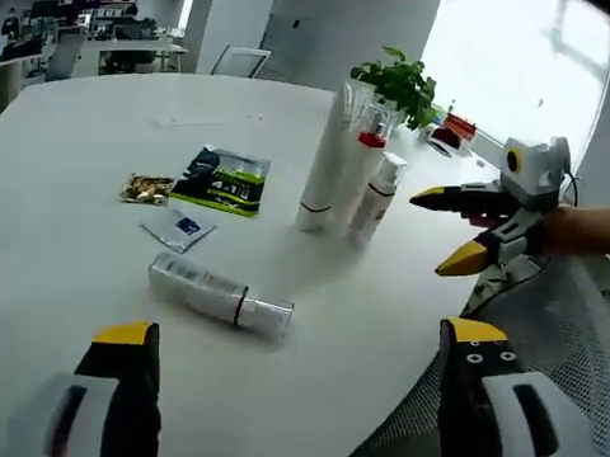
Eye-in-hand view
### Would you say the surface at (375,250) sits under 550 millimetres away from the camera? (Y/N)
Y

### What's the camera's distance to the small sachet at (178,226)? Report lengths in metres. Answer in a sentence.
The small sachet at (178,226) has a depth from the camera of 0.274 metres.

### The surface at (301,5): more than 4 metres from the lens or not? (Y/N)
N

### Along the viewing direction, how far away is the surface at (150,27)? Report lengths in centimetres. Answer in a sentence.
Seen from the camera, the surface at (150,27) lies at a depth of 249.5 centimetres.

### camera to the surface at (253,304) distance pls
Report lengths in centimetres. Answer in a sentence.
The surface at (253,304) lies at roughly 20.4 centimetres from the camera.

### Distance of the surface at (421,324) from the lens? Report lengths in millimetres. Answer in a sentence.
Measured from the camera, the surface at (421,324) is 268 millimetres away.

